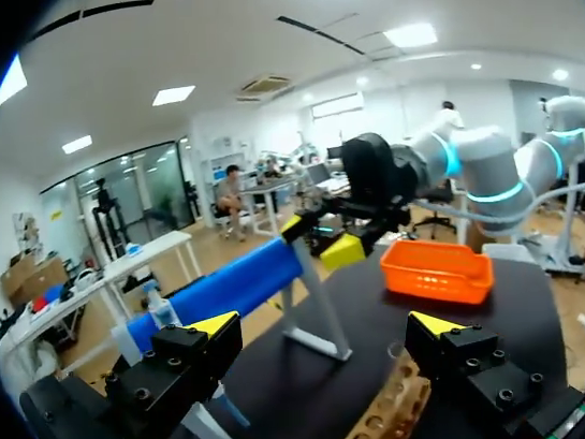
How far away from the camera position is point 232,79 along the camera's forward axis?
10.268ft

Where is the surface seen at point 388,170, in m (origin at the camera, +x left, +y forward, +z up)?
(-0.109, 0.244, 0.059)

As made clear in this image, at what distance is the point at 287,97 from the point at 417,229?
384.0cm

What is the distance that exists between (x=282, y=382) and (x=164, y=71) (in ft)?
10.498

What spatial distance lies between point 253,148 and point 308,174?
3.261 m

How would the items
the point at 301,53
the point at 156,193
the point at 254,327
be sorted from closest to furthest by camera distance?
the point at 254,327
the point at 301,53
the point at 156,193

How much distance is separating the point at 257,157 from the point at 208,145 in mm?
1215

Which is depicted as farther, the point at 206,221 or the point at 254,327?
the point at 206,221

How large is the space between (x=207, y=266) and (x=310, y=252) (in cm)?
140.2

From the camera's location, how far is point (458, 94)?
3.367m

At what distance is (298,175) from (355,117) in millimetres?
3317

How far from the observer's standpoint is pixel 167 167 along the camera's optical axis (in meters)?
5.137

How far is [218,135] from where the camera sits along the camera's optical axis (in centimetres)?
452.1

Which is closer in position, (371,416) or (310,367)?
(371,416)

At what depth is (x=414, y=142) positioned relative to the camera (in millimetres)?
291

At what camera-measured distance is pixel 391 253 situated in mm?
590

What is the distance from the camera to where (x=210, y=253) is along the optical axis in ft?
10.839

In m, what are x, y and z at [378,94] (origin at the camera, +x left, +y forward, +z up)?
(-1.952, 4.618, 3.044)

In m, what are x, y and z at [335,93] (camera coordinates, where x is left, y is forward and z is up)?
(-0.954, 4.915, 3.097)

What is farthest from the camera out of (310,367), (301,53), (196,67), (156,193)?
(156,193)

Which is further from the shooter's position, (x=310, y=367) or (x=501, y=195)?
(x=310, y=367)

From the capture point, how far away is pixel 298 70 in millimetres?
3320

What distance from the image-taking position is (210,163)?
430.9 centimetres
